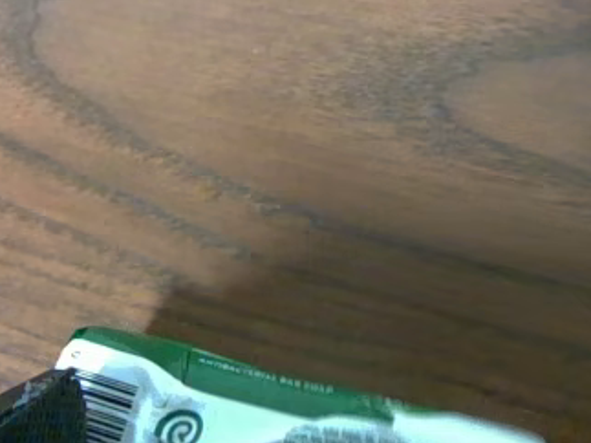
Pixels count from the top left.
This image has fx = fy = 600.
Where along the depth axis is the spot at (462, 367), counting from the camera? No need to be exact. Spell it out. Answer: five inches
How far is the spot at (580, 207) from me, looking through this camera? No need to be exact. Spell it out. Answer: five inches
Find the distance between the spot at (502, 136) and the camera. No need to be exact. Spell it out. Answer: five inches
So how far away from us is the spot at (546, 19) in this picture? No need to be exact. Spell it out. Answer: five inches
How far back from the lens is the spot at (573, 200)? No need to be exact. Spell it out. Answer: five inches
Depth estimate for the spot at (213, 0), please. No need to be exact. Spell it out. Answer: six inches
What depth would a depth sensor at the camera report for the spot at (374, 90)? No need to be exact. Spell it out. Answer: five inches
